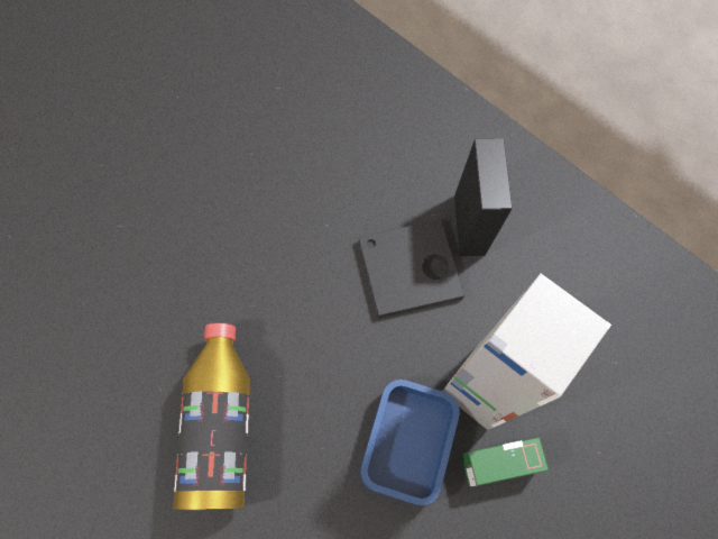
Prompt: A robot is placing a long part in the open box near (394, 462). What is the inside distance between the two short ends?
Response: approximately 3.8 inches

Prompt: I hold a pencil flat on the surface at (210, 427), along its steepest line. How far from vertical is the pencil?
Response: approximately 85 degrees

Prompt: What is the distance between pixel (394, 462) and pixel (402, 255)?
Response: approximately 8.5 inches

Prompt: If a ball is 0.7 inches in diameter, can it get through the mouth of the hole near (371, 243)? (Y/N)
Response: N

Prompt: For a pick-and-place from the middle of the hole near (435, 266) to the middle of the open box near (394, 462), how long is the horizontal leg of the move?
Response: approximately 7.4 inches

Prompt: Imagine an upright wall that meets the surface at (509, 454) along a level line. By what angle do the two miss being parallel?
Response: approximately 90 degrees

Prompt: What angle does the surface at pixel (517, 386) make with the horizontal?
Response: approximately 90 degrees

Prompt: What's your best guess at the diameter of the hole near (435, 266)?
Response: approximately 1.2 inches

